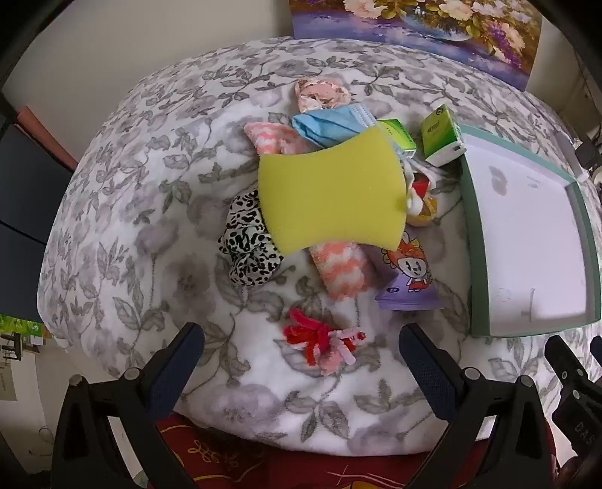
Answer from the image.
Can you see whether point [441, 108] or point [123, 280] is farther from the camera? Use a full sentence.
In terms of distance to the camera, between point [441, 108] and point [123, 280] the larger belongs to point [123, 280].
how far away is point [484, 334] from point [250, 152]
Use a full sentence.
The segment joining point [250, 152] and point [484, 334] has a length of 11.4 in.
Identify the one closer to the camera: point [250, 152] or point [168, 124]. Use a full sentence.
Between point [250, 152] and point [168, 124], the one closer to the camera is point [250, 152].
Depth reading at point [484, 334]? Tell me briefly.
Point [484, 334] is at a depth of 5.3 in.
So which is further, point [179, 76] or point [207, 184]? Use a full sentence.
Of point [179, 76] and point [207, 184], the one with the larger depth is point [179, 76].
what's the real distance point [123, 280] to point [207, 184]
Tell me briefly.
The distance from point [123, 280] to point [207, 184] is 6.0 in.
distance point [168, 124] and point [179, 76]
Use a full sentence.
Measured point to point, point [168, 124] and point [179, 76] are 8.4 in apart.
